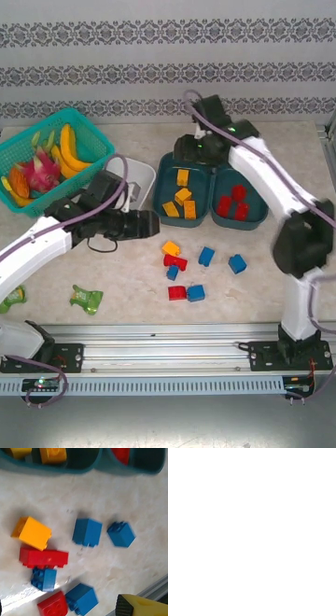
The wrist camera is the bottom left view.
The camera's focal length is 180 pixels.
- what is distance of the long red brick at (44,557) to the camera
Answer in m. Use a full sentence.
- The range from the camera to the long red brick at (44,557) is 0.238 meters.
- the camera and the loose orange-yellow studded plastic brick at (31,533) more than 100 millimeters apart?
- Yep.
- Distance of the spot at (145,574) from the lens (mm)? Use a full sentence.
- The distance between the lens and the spot at (145,574) is 449 millimeters.
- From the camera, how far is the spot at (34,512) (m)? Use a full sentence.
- The depth of the spot at (34,512) is 0.261 meters.
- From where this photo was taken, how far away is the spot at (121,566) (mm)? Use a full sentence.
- The spot at (121,566) appears at a camera distance of 392 millimeters.
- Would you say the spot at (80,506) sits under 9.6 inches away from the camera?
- Nope.
